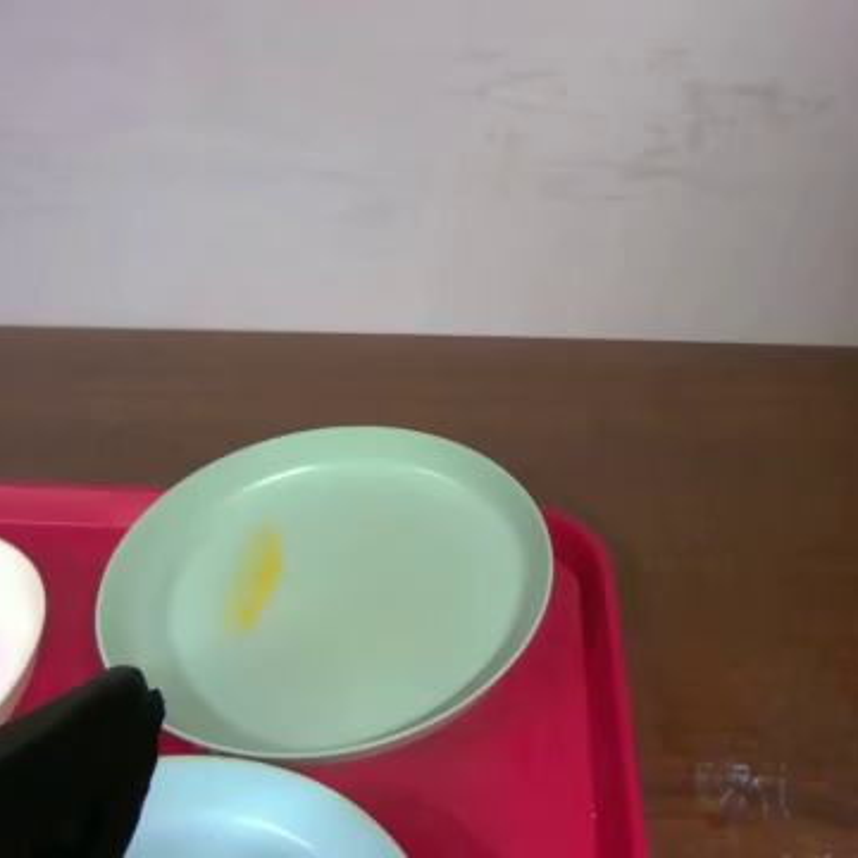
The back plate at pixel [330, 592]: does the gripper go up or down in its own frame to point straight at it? down
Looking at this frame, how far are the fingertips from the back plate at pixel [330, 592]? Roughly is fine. 26 cm
